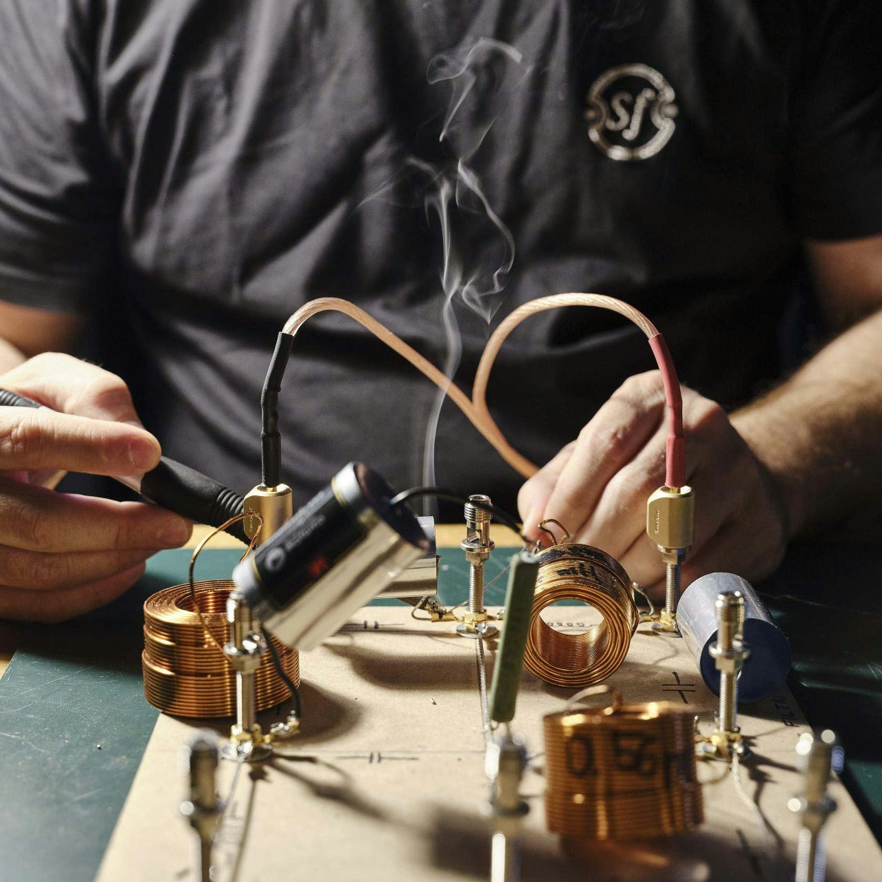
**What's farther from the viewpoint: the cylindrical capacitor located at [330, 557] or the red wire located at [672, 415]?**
That would be the red wire.

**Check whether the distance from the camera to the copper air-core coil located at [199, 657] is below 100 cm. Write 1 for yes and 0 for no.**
1

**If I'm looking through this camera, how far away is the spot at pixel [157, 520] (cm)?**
The depth is 61.9 cm.

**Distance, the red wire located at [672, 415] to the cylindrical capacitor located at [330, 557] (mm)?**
Just about 172 mm.

